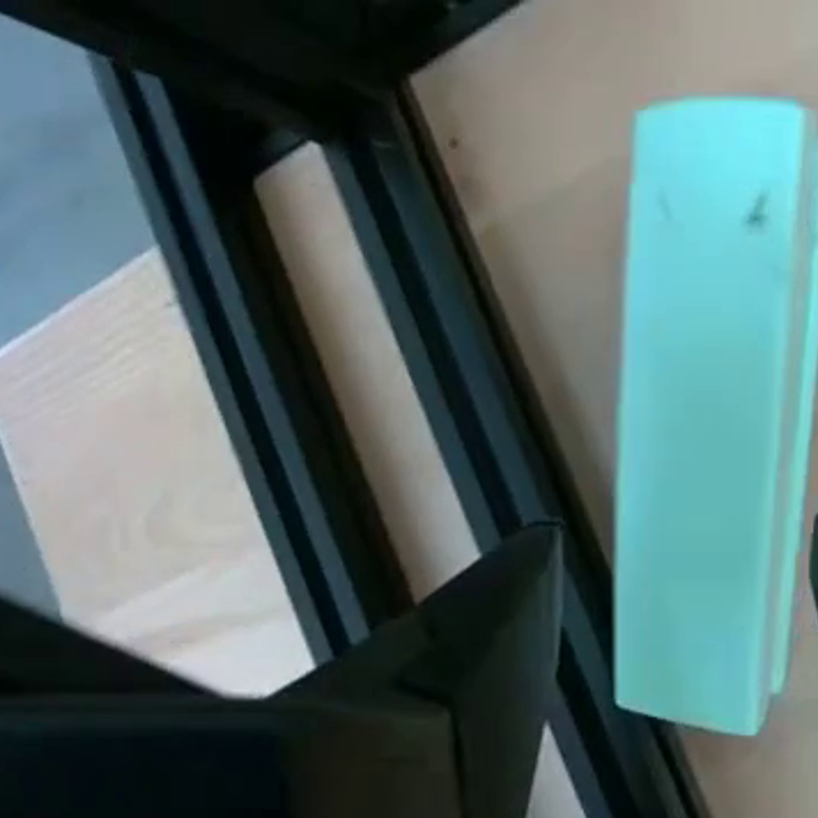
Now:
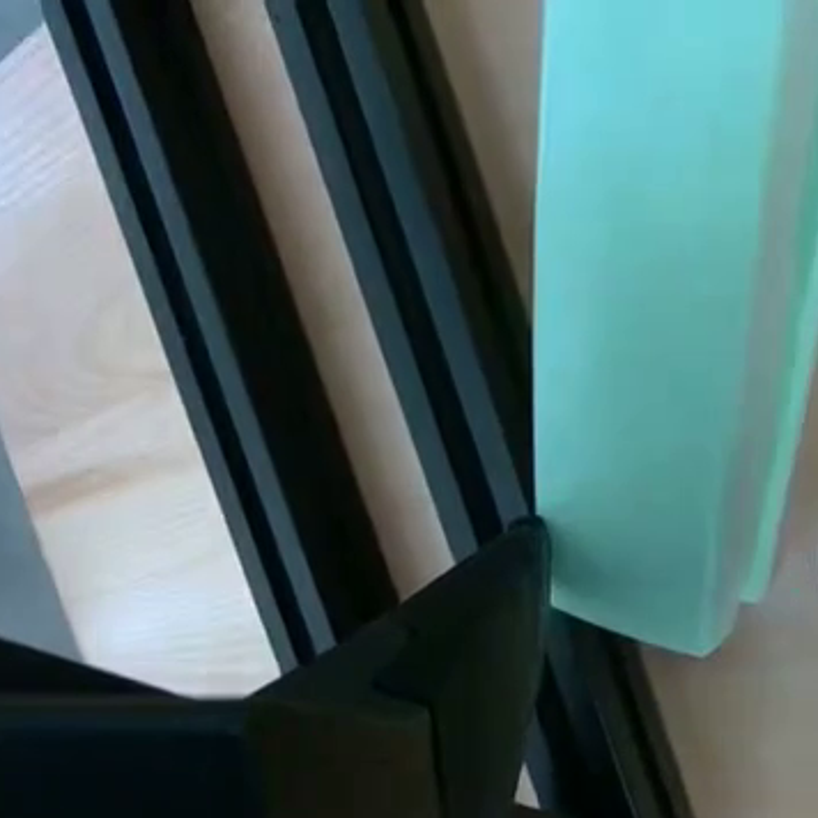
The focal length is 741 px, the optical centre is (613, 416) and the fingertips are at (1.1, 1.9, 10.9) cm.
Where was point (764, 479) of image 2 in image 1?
[781, 560]
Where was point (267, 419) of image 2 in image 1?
[343, 542]
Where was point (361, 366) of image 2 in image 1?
[432, 501]
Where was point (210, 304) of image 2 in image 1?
[296, 455]
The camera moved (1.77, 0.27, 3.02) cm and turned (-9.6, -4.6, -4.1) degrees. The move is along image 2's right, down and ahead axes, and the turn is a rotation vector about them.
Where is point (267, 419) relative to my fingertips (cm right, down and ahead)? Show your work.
In image 1: (343, 542)
Lens distortion: small
Corrected for the turn = (343, 542) rotated by (9.6, 4.6, 4.1) degrees = (408, 398)
Parallax in x = 408 − 267 = 141 px
Pixels from centre = 408 − 613 = -205 px
Depth = (focal length × move right − pixels from centre × move ahead) ÷ parallax = (741 × 1.77 − (-205) × 3.02) ÷ 141 = (1311.57 − (-619.1)) ÷ 141 = 1930.67 ÷ 141 = 13.7 cm
Right of the camera = (x − centre x) × depth ÷ focal length = (267 − 613) × 13.7 ÷ 741 = -6.4 cm
Down from the camera = (y − centre y) × depth ÷ focal length = (419 − 416) × 13.7 ÷ 741 = 0.1 cm
Offset = (right, down, depth) − fingertips = (-6.4, 0.1, 13.7) − (1.1, 1.9, 10.9) = (-7.5, -1.8, 2.8) cm
Would the fingertips close on that exact spot? no
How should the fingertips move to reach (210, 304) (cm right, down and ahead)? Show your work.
In image 1: (296, 455)
Lens distortion: small
Corrected for the turn = (296, 455) rotated by (9.6, 4.6, 4.1) degrees = (365, 311)
Parallax in x = 365 − 210 = 155 px
Pixels from centre = 365 − 613 = -248 px
Depth = (focal length × move right − pixels from centre × move ahead) ÷ parallax = (741 × 1.77 − (-248) × 3.02) ÷ 155 = (1311.57 − (-748.96)) ÷ 155 = 2060.53 ÷ 155 = 13.3 cm
Right of the camera = (x − centre x) × depth ÷ focal length = (210 − 613) × 13.3 ÷ 741 = -7.2 cm
Down from the camera = (y − centre y) × depth ÷ focal length = (304 − 416) × 13.3 ÷ 741 = -2.0 cm
Offset = (right, down, depth) − fingertips = (-7.2, -2.0, 13.3) − (1.1, 1.9, 10.9) = (-8.3, -3.9, 2.4) cm
Would the fingertips close on that exact spot? no
